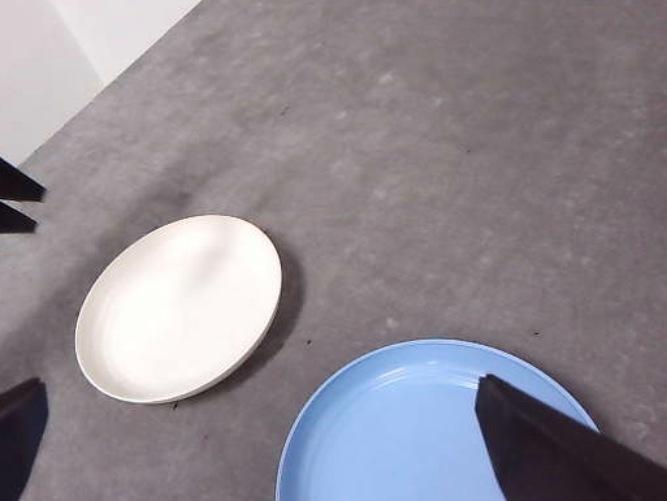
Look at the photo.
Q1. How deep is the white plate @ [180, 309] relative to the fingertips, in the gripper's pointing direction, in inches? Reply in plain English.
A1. Along where the gripper points, the separation between its tips and the white plate @ [180, 309] is 15.2 inches.

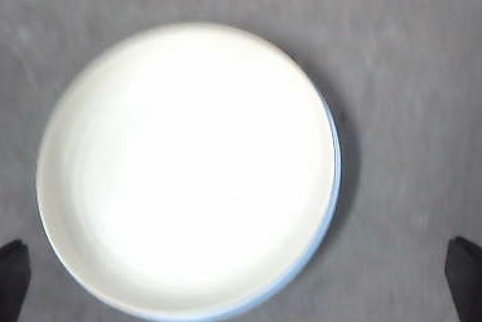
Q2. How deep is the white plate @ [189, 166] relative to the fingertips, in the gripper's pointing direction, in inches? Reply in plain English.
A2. Along where the gripper points, the separation between its tips and the white plate @ [189, 166] is 10.3 inches.

